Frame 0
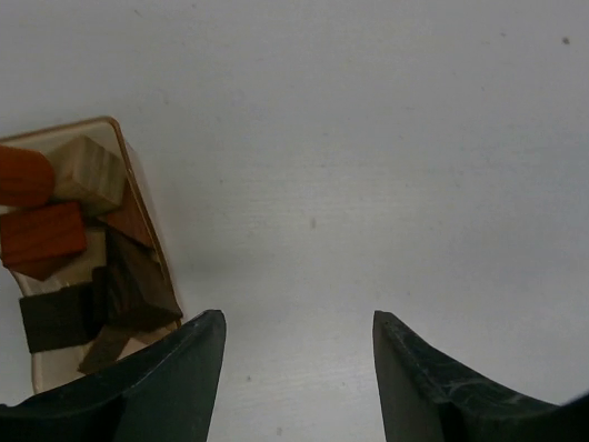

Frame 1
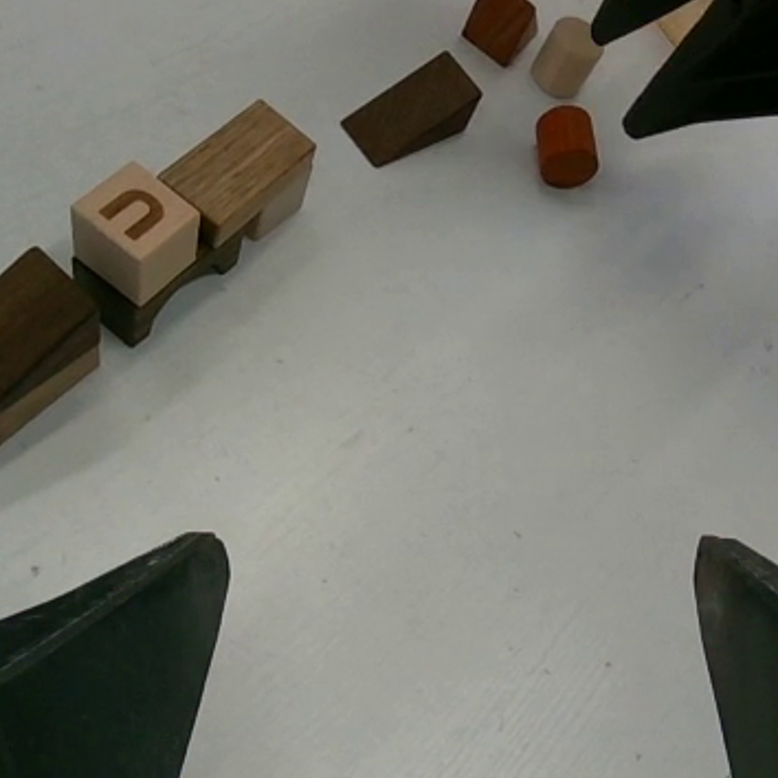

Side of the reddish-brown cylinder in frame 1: right.
